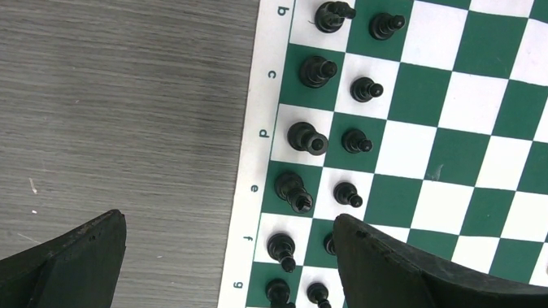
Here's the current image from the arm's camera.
> Operator check: the board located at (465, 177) left or right of TCP?
right
> Where is the black chessmen located at (333, 12) left-right relative to the gripper fingers, and how far in mm? Just the number. Use signs: + is right.
57
> How much farther forward along the approach axis is the black chessmen located at (333, 12) than the fingertips in mm? Just the number.
108
